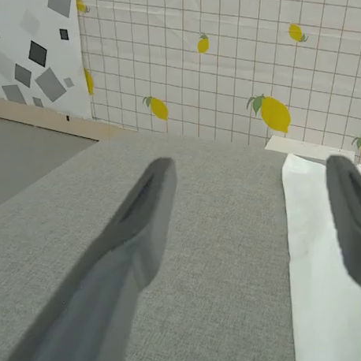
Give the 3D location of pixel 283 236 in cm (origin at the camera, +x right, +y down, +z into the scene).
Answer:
(9.0, 4.8, 33.7)

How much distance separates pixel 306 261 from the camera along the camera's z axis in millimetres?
307

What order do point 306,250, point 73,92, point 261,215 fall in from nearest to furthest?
1. point 306,250
2. point 261,215
3. point 73,92

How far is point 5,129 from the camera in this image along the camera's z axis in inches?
56.24

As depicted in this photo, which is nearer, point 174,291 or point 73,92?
point 174,291

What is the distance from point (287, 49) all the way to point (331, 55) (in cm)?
10.7

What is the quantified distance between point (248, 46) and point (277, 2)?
127 mm

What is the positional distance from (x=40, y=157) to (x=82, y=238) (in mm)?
986

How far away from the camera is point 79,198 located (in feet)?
1.325

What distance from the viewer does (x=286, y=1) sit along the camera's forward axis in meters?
0.840

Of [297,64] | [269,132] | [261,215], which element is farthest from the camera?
[269,132]

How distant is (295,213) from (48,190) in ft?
0.815

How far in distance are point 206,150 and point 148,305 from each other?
0.253 m

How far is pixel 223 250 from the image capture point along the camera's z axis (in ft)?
1.073

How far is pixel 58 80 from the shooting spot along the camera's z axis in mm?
1254

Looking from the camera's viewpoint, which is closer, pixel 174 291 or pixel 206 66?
pixel 174 291

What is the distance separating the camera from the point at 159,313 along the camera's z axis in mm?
277

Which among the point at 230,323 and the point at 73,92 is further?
the point at 73,92

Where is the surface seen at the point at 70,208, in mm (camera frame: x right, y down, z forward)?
(-103, 25, 390)

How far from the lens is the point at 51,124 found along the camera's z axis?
1.373 m

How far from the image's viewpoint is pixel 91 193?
410 mm

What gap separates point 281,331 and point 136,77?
97.2 centimetres

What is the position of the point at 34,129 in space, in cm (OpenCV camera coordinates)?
(-50.8, -18.2, 142.1)
